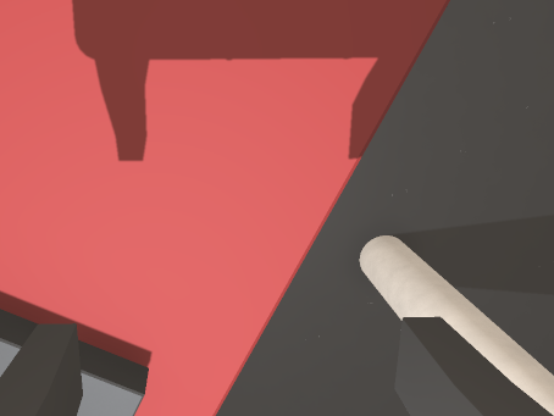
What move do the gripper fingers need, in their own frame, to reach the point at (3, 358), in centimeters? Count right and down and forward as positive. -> -8.5, 4.9, 7.9
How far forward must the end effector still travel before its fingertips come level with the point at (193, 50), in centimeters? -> 10.5
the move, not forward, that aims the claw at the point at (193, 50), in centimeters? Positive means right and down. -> -1.0, -6.6
